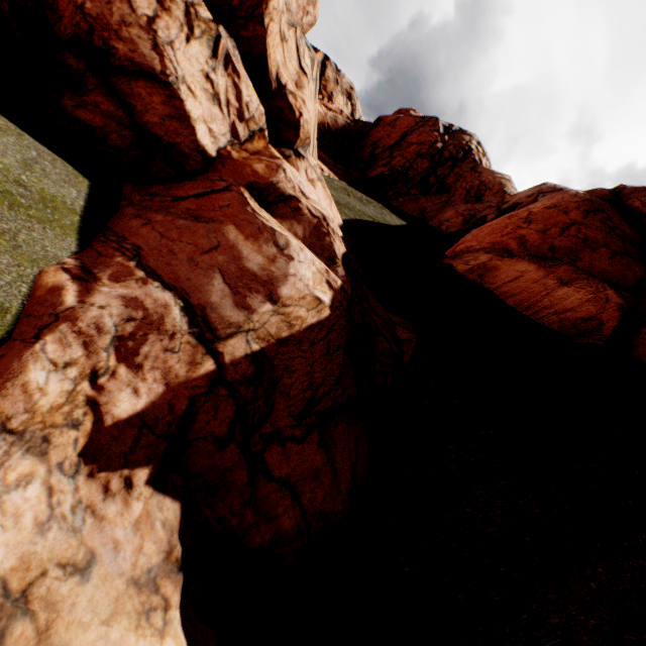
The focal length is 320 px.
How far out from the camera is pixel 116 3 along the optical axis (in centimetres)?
733

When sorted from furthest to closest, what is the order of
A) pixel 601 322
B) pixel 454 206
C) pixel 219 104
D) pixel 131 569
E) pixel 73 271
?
1. pixel 454 206
2. pixel 601 322
3. pixel 219 104
4. pixel 73 271
5. pixel 131 569

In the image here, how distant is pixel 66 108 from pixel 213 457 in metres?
8.85

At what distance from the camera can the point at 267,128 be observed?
12578 millimetres

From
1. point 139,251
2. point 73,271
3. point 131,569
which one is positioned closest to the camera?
point 131,569

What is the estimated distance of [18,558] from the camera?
10.7 ft

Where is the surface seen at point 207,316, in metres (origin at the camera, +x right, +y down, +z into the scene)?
(-2.15, -0.12, 6.00)

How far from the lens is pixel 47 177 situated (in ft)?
22.6

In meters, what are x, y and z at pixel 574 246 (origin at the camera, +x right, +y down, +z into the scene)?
(10.79, -3.26, 13.84)

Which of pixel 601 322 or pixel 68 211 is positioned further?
pixel 601 322

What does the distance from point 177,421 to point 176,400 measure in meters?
0.34

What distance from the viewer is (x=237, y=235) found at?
727 cm

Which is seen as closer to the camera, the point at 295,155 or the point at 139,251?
the point at 139,251

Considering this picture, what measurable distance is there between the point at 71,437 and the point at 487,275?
15636 mm

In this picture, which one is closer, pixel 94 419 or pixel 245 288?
pixel 94 419

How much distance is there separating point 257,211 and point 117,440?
6052 millimetres

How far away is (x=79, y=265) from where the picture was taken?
19.9 ft

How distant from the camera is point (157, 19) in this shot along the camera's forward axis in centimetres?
777

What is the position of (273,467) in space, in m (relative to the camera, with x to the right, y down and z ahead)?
(-0.94, 2.72, 6.07)

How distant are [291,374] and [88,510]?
148 inches

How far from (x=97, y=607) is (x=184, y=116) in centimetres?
956

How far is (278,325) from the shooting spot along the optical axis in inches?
258

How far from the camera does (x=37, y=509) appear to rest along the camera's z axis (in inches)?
143
